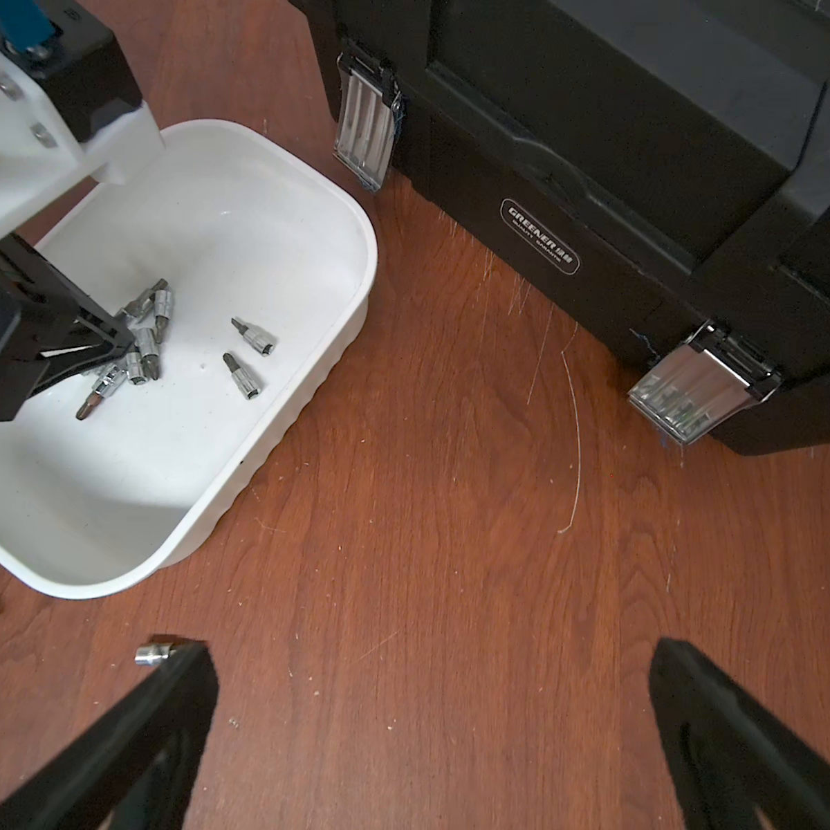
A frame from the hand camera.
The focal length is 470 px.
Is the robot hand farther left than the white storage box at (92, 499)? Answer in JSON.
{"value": false}
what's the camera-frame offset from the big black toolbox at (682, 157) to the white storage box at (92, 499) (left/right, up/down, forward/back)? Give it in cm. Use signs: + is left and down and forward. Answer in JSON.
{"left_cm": 30.6, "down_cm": 14.5, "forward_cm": 9.4}
